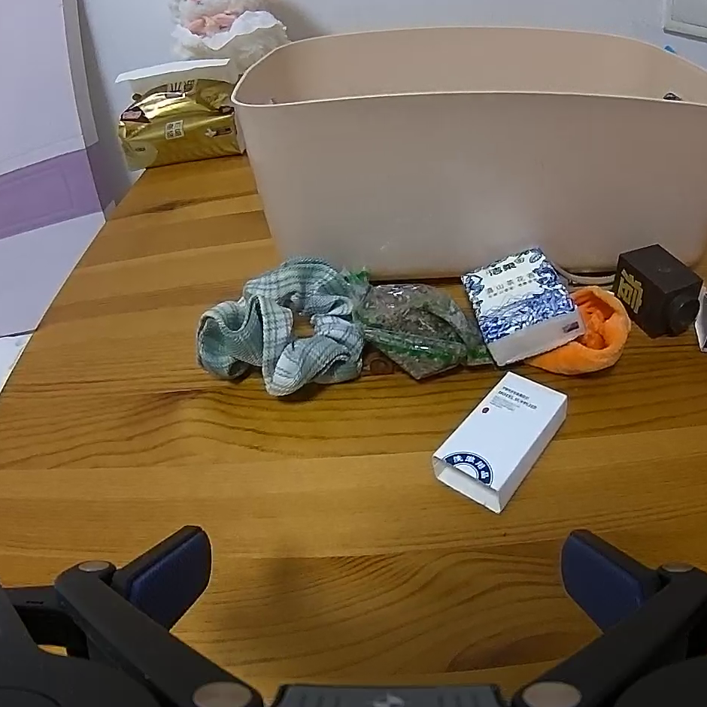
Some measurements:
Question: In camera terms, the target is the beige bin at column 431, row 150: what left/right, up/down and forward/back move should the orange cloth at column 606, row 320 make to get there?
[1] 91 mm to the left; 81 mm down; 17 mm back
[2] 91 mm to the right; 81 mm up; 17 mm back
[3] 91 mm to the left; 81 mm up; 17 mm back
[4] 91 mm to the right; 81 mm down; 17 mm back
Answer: 3

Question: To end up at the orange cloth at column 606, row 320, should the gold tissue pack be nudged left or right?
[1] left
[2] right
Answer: 2

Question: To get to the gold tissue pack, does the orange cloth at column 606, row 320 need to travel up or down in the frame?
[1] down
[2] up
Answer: 2

